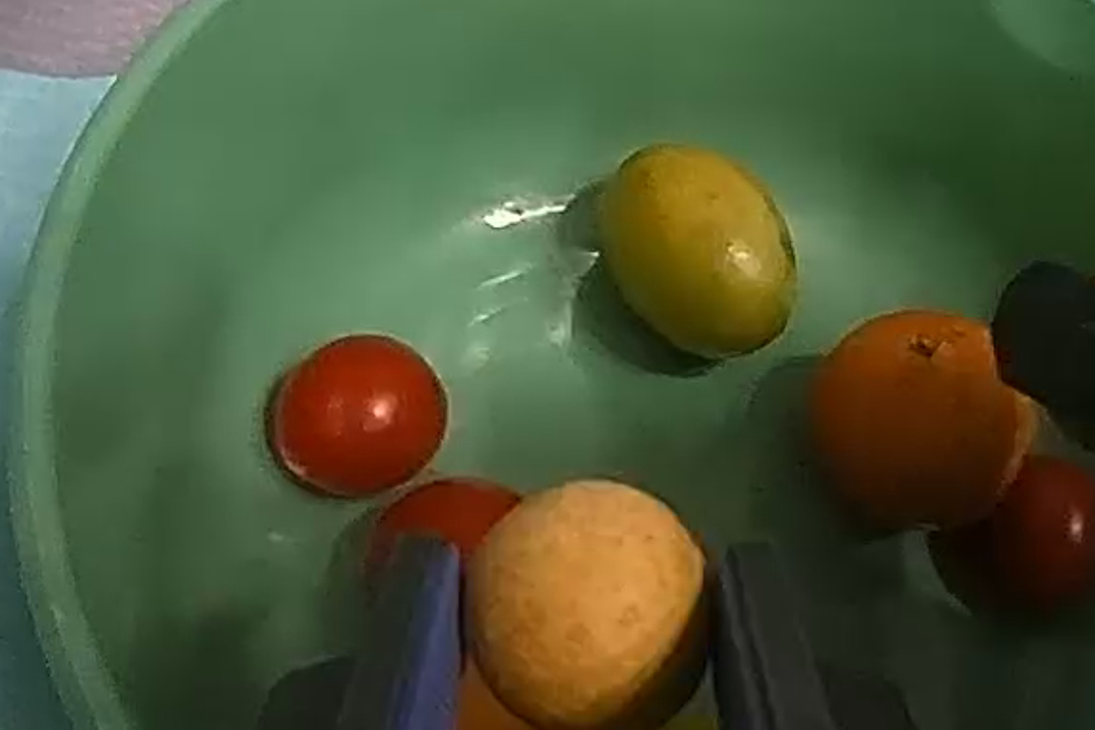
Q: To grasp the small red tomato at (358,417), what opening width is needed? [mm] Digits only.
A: 30
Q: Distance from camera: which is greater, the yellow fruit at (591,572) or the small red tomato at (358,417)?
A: small red tomato
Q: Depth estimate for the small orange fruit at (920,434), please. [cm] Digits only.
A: 19.6
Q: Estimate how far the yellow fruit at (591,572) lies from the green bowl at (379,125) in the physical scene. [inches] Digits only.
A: 4.5
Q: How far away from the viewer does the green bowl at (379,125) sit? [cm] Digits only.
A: 20.1
